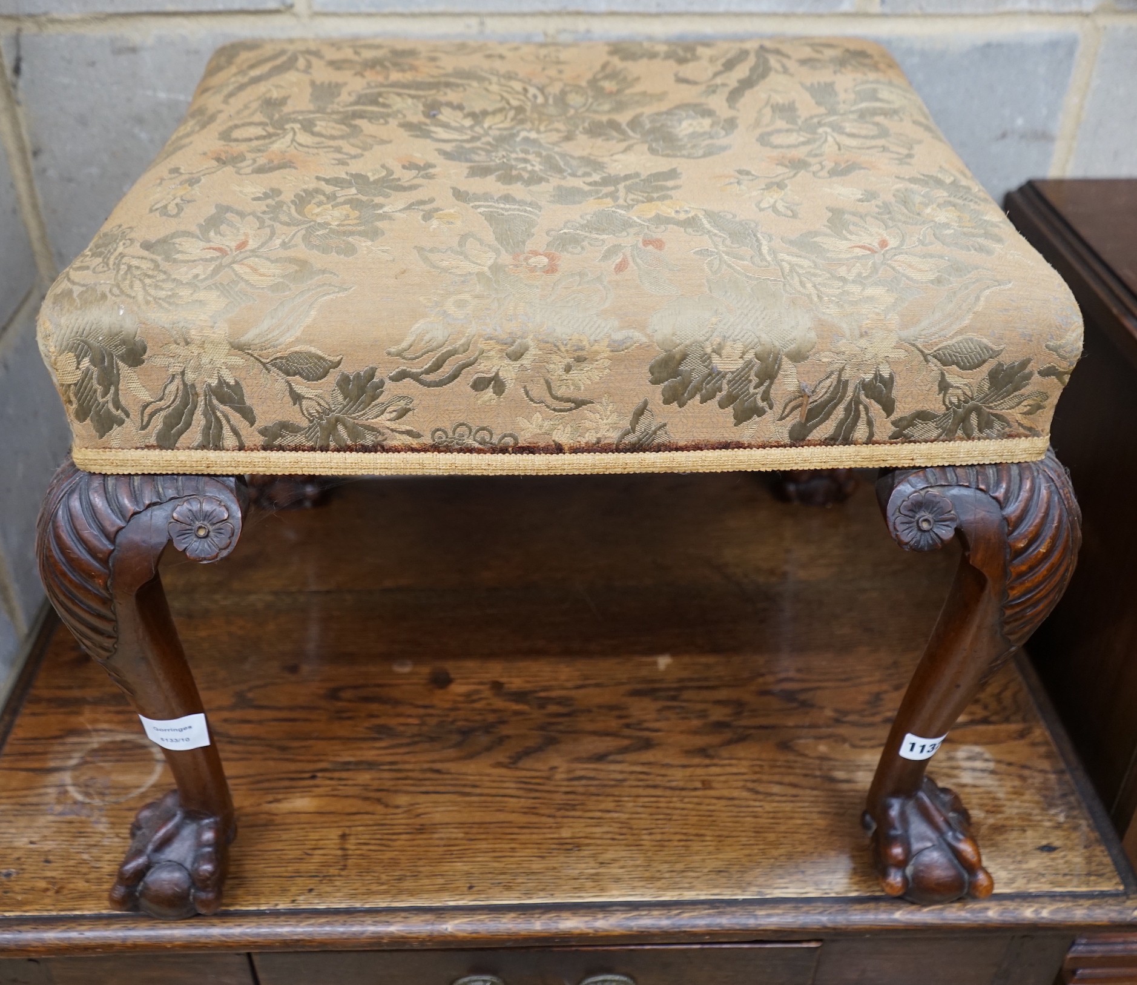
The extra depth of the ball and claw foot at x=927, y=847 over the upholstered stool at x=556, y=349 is 16.0 cm.
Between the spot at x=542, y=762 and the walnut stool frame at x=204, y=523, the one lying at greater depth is the spot at x=542, y=762.
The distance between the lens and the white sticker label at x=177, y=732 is 93.5 cm.
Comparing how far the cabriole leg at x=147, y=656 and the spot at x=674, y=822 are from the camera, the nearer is the cabriole leg at x=147, y=656.
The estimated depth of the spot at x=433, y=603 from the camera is 122.2 cm.
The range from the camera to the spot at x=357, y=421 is 84.5 cm.
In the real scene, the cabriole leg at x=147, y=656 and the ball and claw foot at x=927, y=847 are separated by 46.8 cm, point to point.
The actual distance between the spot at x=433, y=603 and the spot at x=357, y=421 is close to 39.5 cm.
